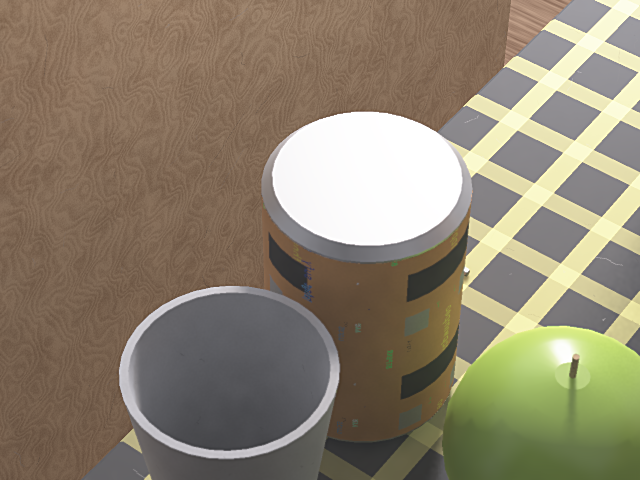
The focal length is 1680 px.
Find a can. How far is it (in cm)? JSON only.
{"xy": [373, 260], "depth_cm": 56.3}
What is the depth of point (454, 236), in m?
0.57
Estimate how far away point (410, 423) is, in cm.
63.6
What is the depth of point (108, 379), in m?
0.98
